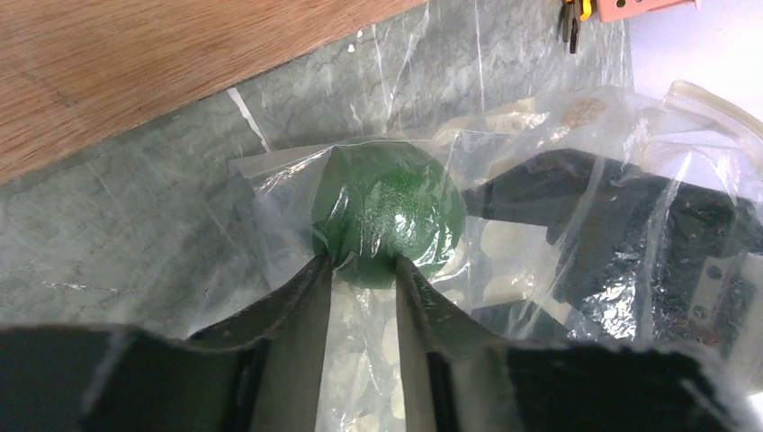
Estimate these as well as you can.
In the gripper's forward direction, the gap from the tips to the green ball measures 1.6cm.
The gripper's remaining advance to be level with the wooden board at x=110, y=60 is 2.8cm.
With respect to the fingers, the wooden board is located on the left.
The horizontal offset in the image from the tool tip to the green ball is 0.9cm to the right.
